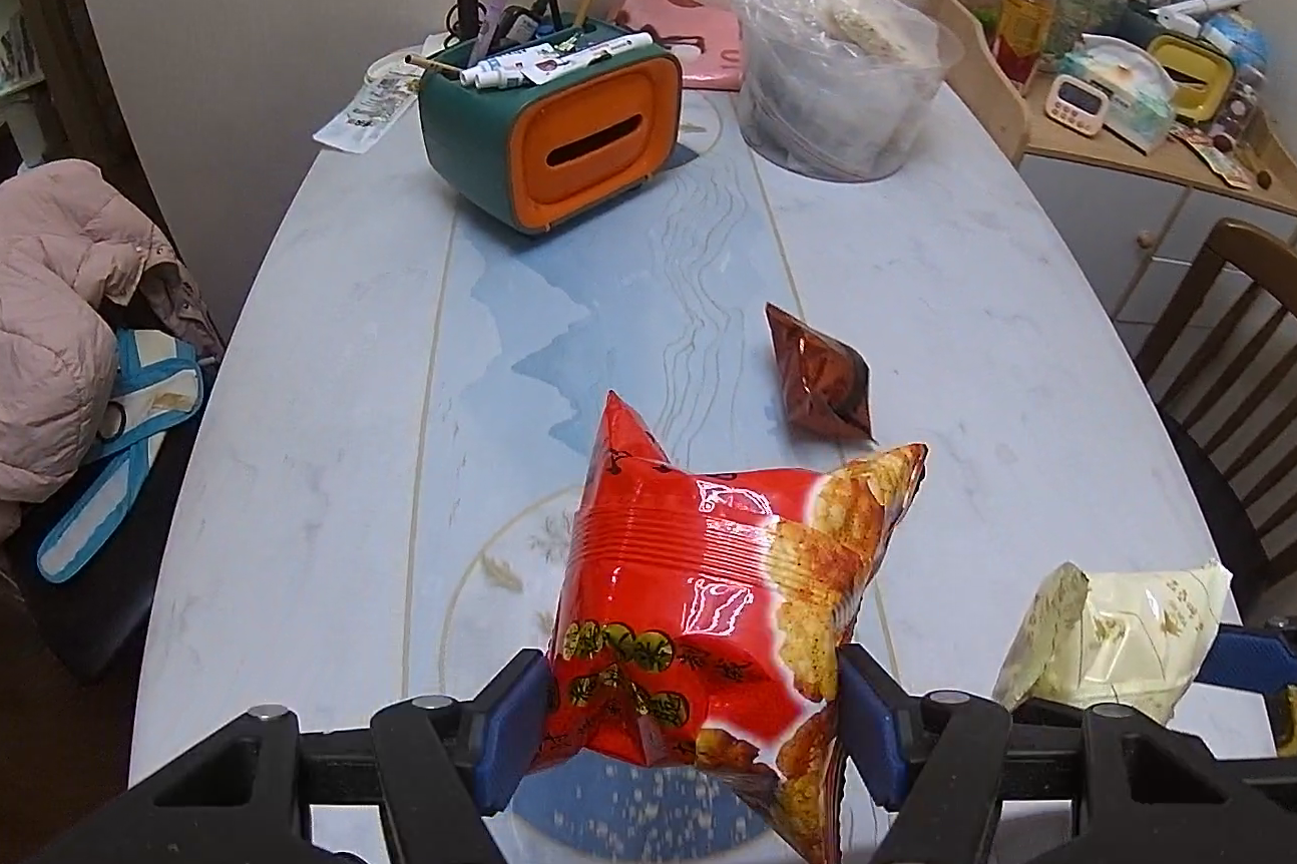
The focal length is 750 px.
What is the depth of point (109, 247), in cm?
74.3
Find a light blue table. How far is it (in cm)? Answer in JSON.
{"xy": [980, 339], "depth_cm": 59.7}
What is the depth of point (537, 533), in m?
0.468
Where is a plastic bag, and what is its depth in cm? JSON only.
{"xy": [834, 86], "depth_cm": 62.1}
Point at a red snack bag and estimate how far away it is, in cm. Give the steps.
Location: (728, 599)
Endpoints: (562, 590), (839, 650)
Apparent span = sqrt((839 - 562)^2 + (650 - 590)^2) = 283 px
Real span ≈ 5.4 cm
Depth = focal length * real span / apparent span = 750 * 5.4 / 283 = 14.3 cm
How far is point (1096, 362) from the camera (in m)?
0.598
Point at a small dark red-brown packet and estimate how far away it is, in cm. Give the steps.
Location: (820, 374)
Endpoints: (779, 380), (867, 365)
Apparent span = sqrt((867 - 779)^2 + (380 - 365)^2) = 89 px
Real span ≈ 6.1 cm
Depth = focal length * real span / apparent span = 750 * 6.1 / 89 = 51.4 cm
